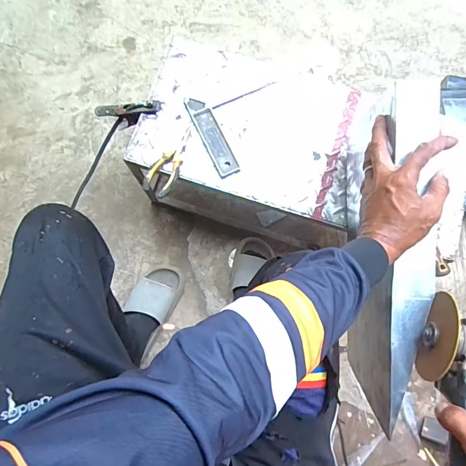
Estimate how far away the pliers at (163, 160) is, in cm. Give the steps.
Edges: (188, 126), (148, 190)
True size parallel to the image plane ≈ 14.7 cm
Size in pixels = √((188 - 148)² + (190 - 126)²) = 75 px
Focal length ≈ 360 px
Depth = focal length · true size / size in pixels = 360 · 14.7 / 75 = 70.6 cm
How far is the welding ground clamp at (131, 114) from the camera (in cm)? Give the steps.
Edges: (95, 114), (161, 108)
True size parallel to the image plane ≈ 13.9 cm
Size in pixels = √((161 - 95)² + (114 - 108)²) = 66 px
Depth = focal length · true size / size in pixels = 360 · 13.9 / 66 = 75.8 cm
